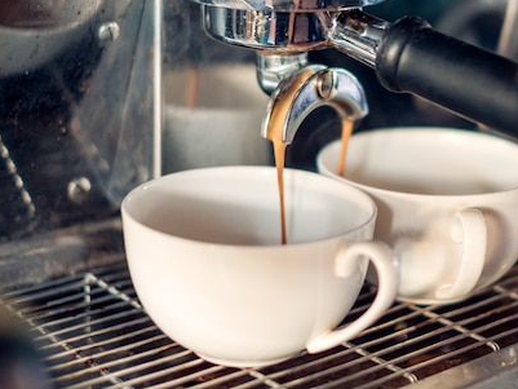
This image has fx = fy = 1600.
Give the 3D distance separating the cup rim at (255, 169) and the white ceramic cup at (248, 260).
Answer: 84 mm
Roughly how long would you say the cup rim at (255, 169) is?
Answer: 93 mm
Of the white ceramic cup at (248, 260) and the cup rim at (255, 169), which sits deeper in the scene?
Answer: the cup rim
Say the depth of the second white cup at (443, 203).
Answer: 583 mm
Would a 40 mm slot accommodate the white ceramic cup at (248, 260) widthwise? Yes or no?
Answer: no
